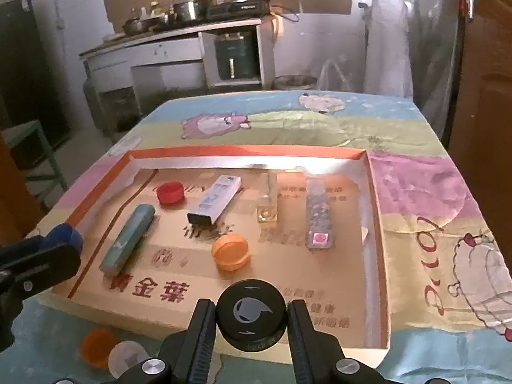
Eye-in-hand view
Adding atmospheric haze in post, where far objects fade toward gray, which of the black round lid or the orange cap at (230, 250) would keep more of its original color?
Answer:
The black round lid
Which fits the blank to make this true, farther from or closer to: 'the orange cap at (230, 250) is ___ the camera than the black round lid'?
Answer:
Farther from
